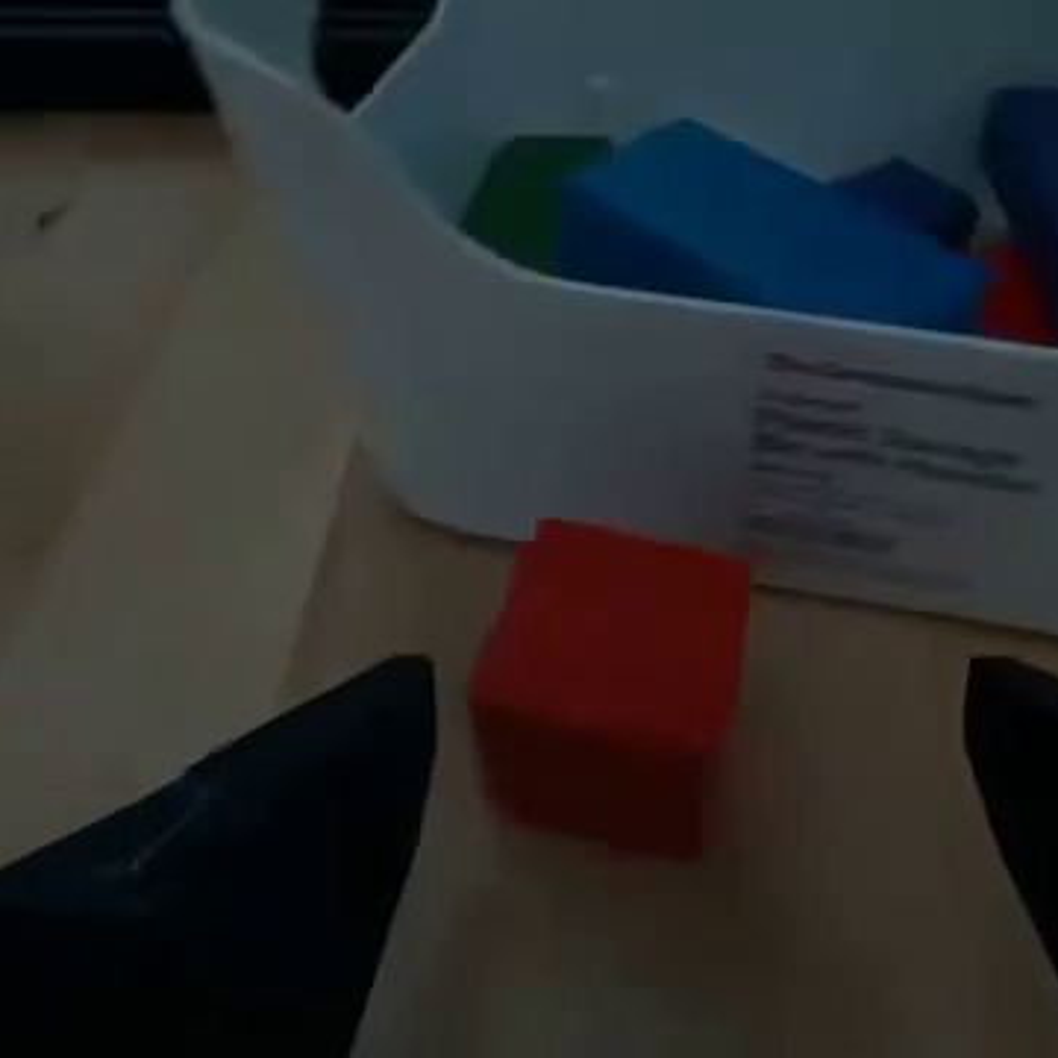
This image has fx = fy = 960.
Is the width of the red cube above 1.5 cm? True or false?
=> True
